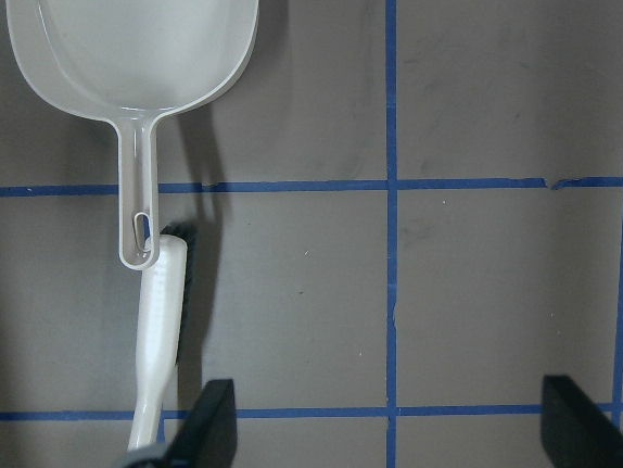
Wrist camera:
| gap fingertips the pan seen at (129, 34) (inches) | 17.7 |
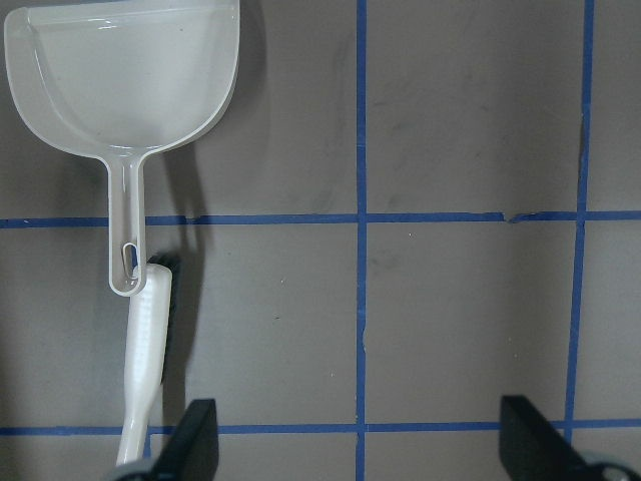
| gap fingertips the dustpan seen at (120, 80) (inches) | 17.6 |
